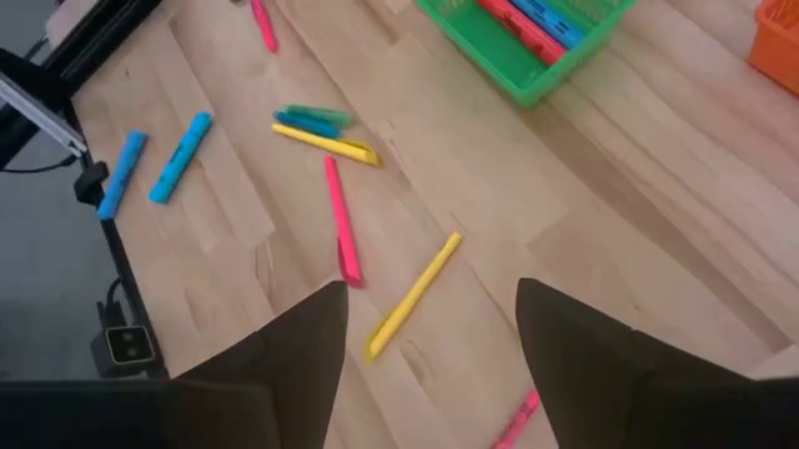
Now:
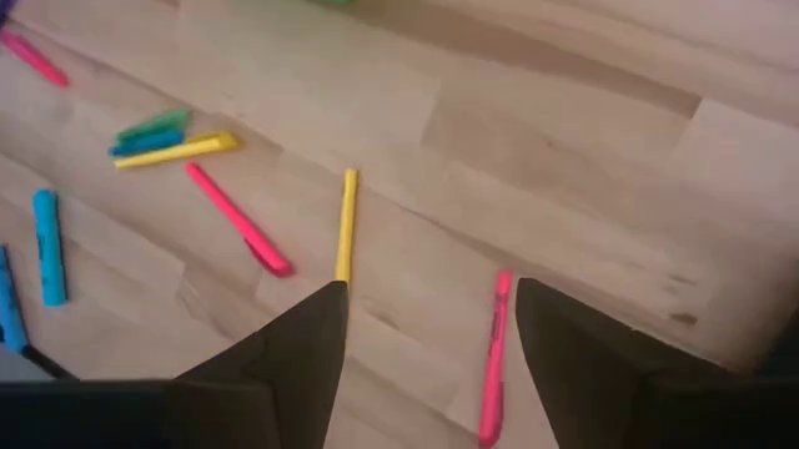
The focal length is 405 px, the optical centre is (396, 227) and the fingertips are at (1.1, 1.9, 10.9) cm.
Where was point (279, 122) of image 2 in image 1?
[419, 166]
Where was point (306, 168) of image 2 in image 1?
[421, 213]
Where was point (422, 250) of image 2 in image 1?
[480, 331]
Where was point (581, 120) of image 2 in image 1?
[673, 301]
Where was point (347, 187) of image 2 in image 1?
[446, 247]
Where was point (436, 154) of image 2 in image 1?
[535, 261]
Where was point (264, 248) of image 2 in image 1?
[349, 254]
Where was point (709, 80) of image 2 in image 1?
out of view
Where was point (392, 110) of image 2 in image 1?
[516, 207]
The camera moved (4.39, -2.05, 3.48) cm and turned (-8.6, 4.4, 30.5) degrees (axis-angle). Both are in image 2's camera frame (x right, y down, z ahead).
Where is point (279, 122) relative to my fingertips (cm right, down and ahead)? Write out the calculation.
Match in image 1: (419, 166)
Lens distortion: small
With the camera's turn undone = (419, 166) rotated by (8.6, -4.4, -30.5) degrees = (338, 109)
Shift in x = 338 - 279 = 59 px
Pixels from centre = 338 - 396 = -58 px
Depth = (focal length × move right - pixels from centre × move ahead) / shift = (405 × 4.39 - (-58) × 3.48) / 59 = (1777.95 - (-201.84)) / 59 = 1979.79 / 59 = 33.6 cm
Right of the camera = (x - centre x) × depth / focal length = (279 - 396) × 33.6 / 405 = -9.7 cm
Down from the camera = (y - centre y) × depth / focal length = (122 - 227) × 33.6 / 405 = -8.7 cm
Offset = (right, down, depth) - fingertips = (-9.7, -8.7, 33.6) - (1.1, 1.9, 10.9) = (-10.8, -10.6, 22.7) cm
Is that point where the fingertips would close? no
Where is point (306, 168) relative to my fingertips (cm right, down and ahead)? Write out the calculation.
Match in image 1: (421, 213)
Lens distortion: small
With the camera's turn undone = (421, 213) rotated by (8.6, -4.4, -30.5) degrees = (365, 151)
Shift in x = 365 - 306 = 59 px
Pixels from centre = 365 - 396 = -31 px
Depth = (focal length × move right - pixels from centre × move ahead) / shift = (405 × 4.39 - (-31) × 3.48) / 59 = (1777.95 - (-107.88)) / 59 = 1885.83 / 59 = 32.0 cm
Right of the camera = (x - centre x) × depth / focal length = (306 - 396) × 32.0 / 405 = -7.1 cm
Down from the camera = (y - centre y) × depth / focal length = (168 - 227) × 32.0 / 405 = -4.7 cm
Offset = (right, down, depth) - fingertips = (-7.1, -4.7, 32.0) - (1.1, 1.9, 10.9) = (-8.2, -6.6, 21.1) cm
Is that point where the fingertips would close? no
